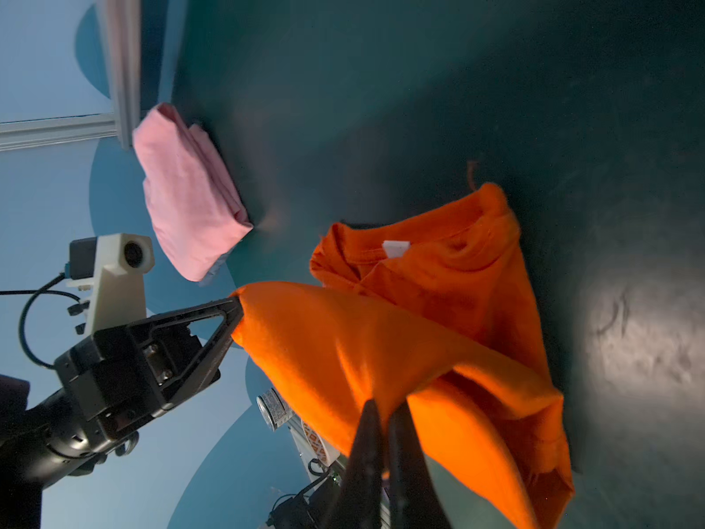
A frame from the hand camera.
Question: Which is closest to the camera between the spot at (387, 249) and the spot at (620, 289)?
Answer: spot at (620, 289)

Question: Estimate how far the spot at (112, 390) lies from the spot at (46, 182) in the physical scene. In inches, please. Number only.
Answer: 24.7

Question: Along the viewing direction, how far away is the spot at (617, 211) in inches? Number only.
Answer: 4.4

Question: Between the spot at (387, 249) and the spot at (346, 477), what's the distance in inches? Number only.
Answer: 6.1

Question: Estimate the distance that separates the spot at (237, 206) and the spot at (620, 289). In inches, please. Number only.
Answer: 18.2

Question: Which is the more distant of the spot at (346, 477) and the spot at (46, 182)?
Answer: spot at (46, 182)

Question: Is the spot at (237, 206) set back farther from the camera than the spot at (112, 390)?
Answer: yes

